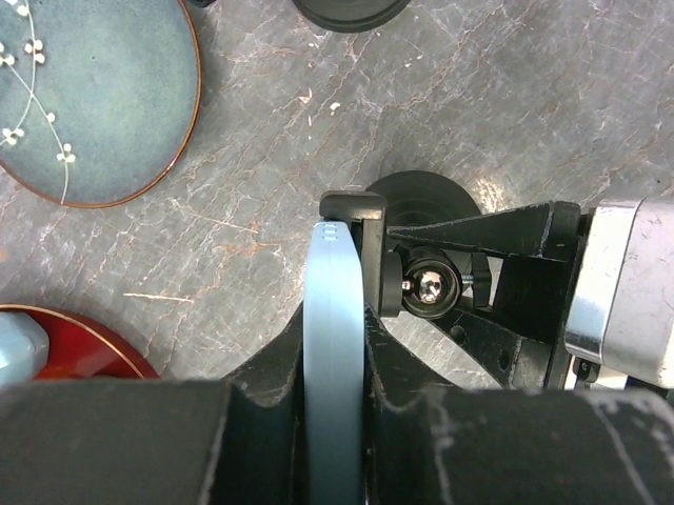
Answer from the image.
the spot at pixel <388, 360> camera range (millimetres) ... 88
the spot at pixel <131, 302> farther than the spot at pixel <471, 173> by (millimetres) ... 57
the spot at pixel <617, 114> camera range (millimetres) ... 303
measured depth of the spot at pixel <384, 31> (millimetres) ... 316
